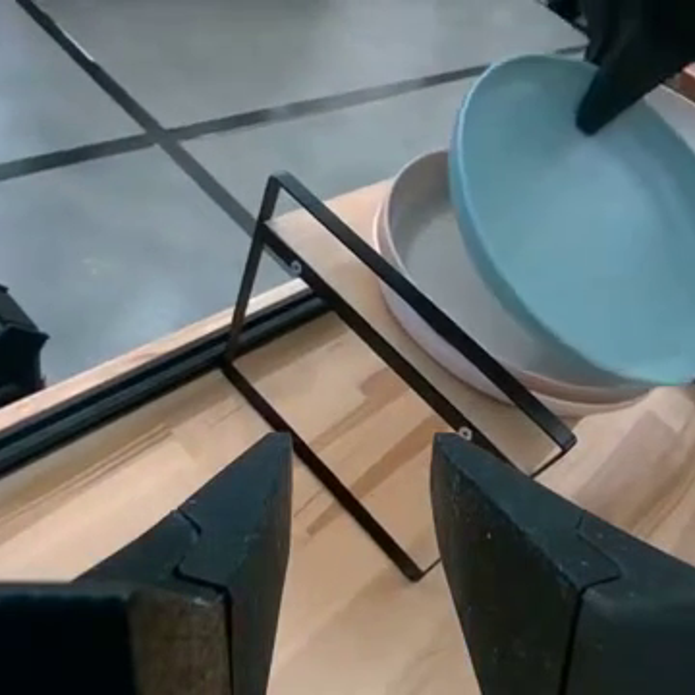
> Looking at this photo, what's the depth of the teal plate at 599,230? In millimetres, please.
approximately 349 millimeters
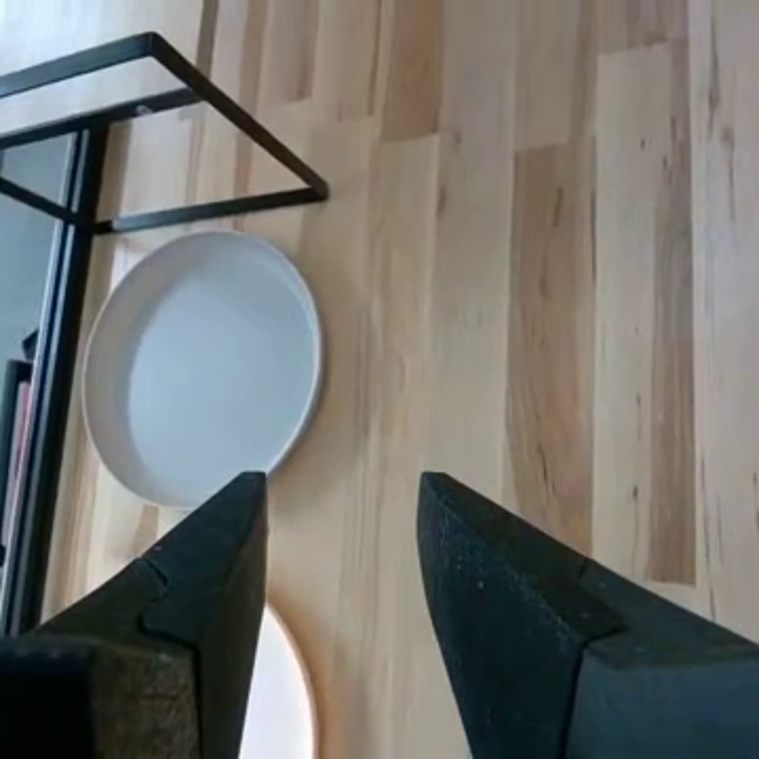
> Looking at this photo, what's the depth of the round white shallow plate at 203,370? In millimetres, please.
approximately 463 millimeters
